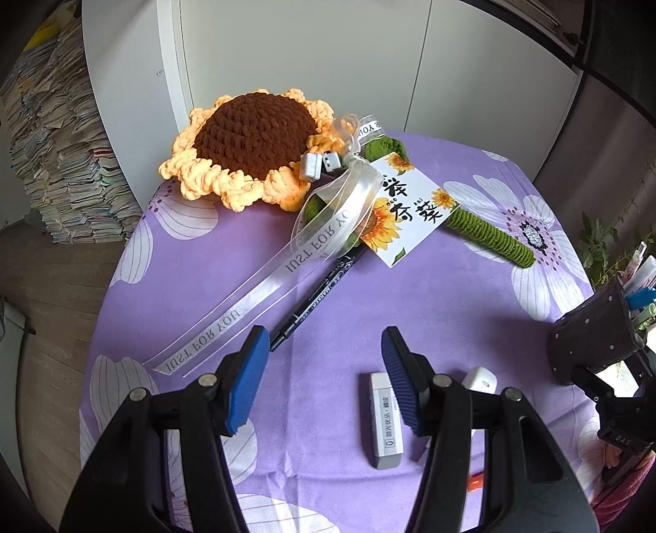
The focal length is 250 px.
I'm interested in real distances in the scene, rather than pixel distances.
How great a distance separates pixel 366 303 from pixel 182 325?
13.9cm

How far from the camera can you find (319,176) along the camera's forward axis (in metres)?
0.201

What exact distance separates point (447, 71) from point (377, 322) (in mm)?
580

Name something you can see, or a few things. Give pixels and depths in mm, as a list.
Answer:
- grey-white eraser (381, 418): 127 mm
- purple flowered tablecloth (355, 307): 179 mm
- white correction tape (480, 379): 132 mm
- crocheted sunflower (254, 144): 195 mm
- white ribbon (246, 304): 175 mm

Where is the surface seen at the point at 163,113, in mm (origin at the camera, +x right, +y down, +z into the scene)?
(-365, -341, 386)

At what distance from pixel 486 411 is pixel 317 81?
58.9 cm

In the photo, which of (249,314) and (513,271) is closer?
(249,314)

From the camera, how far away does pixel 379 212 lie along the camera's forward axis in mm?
198

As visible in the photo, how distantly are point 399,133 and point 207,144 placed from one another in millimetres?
283

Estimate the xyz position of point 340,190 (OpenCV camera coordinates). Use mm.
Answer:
(7, -52, 163)

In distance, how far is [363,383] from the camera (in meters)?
0.148

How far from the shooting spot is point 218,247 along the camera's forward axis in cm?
20.3

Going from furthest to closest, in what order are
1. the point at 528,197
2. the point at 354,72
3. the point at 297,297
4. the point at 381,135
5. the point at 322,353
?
the point at 354,72, the point at 528,197, the point at 381,135, the point at 297,297, the point at 322,353

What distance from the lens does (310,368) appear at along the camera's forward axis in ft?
0.499

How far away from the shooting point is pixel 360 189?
0.555 feet

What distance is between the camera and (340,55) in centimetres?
38.3

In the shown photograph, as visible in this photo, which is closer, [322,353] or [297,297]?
[322,353]

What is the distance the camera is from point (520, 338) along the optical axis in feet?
0.551
